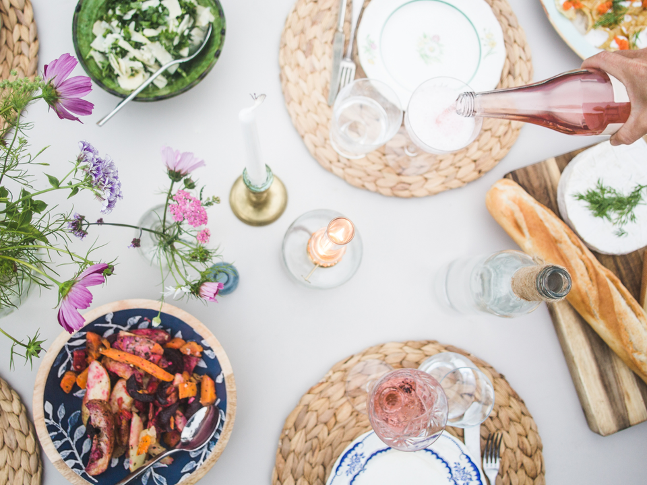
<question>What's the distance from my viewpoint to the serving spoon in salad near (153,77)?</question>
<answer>Approx. 648mm</answer>
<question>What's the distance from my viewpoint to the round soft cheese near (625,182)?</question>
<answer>Approx. 722mm</answer>
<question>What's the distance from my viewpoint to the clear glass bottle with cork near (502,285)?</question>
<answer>Approx. 657mm</answer>
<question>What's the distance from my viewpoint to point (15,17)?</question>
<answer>Approx. 718mm</answer>
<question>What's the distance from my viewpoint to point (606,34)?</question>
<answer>Approx. 748mm</answer>
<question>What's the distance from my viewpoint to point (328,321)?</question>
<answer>Approx. 730mm</answer>
